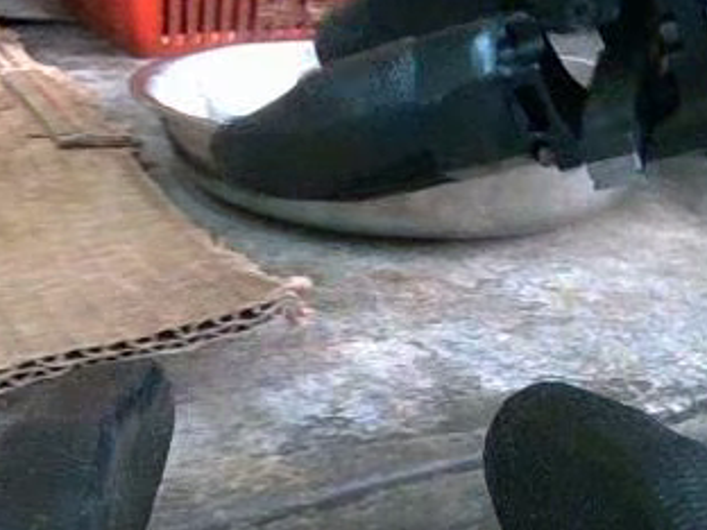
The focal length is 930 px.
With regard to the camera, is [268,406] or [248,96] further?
[248,96]

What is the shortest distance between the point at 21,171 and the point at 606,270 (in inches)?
6.32

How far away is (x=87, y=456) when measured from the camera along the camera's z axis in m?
0.07

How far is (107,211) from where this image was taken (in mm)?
230

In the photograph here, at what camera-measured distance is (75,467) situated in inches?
2.83

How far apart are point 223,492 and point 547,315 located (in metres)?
0.09

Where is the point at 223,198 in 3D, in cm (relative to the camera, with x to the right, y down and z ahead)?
(-3.6, -1.8, 25.0)

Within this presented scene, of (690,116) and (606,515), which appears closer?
(606,515)

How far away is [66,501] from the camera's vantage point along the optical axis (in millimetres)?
67

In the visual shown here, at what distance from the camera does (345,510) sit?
152mm

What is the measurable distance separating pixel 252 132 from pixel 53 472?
152 mm

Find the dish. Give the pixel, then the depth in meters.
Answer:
(443, 200), 0.221 meters

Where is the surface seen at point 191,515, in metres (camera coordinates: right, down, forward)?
(-0.025, 0.039, 0.142)

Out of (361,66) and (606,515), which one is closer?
(606,515)

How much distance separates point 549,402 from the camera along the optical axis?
10.1 centimetres

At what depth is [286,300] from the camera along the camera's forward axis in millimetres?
171

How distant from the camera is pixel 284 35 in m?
0.47

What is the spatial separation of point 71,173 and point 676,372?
6.54 inches
